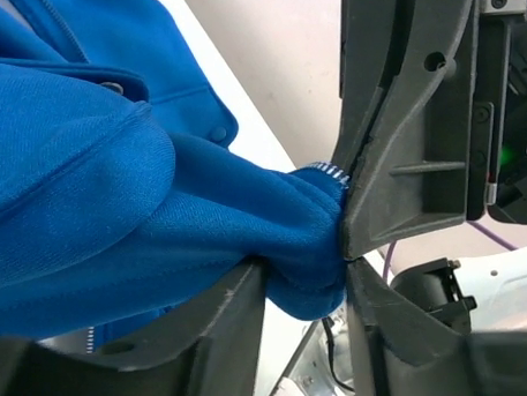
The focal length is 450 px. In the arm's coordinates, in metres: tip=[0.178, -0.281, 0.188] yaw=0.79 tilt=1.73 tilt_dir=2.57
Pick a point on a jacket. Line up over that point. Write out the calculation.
Jacket: pixel (104, 203)
Spot straight below the gripper: (303, 262)
Error right in the image ≈ -0.058 m
Error up in the image ≈ -0.014 m, after correcting for the viewing angle (in raw pixels, the point is above the landing spot)
Image right, in the arm's axes = (cos(yaw), sin(yaw)) = (cos(0.79), sin(0.79)) = (0.704, 0.710)
Image up, in the arm's axes = (-sin(yaw), cos(yaw)) = (-0.710, 0.704)
Move = error right · image right + error up · image up = -0.058 · (0.704, 0.710) + (-0.014) · (-0.710, 0.704) = (-0.031, -0.051) m
New position = tip + move = (0.178, -0.281) + (-0.031, -0.051) = (0.147, -0.332) m
Length of the move = √((-0.031)² + (-0.051)²) = 0.060 m
Lined up before the move (within 0.02 m)? 0.060 ≥ 0.02, so no
